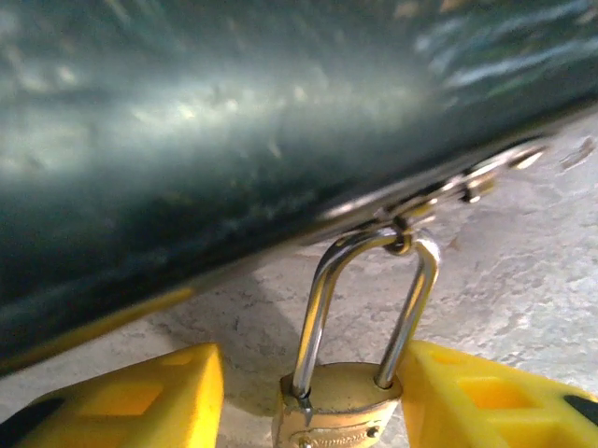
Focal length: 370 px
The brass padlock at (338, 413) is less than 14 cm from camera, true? yes
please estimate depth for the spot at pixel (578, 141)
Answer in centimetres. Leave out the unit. 15.6
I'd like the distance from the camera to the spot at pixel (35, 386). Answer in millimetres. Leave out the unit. 90
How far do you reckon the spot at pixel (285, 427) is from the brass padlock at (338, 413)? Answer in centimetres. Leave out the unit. 1.3
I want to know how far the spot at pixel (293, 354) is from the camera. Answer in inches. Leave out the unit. 4.3
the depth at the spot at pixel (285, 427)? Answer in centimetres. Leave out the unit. 8.5
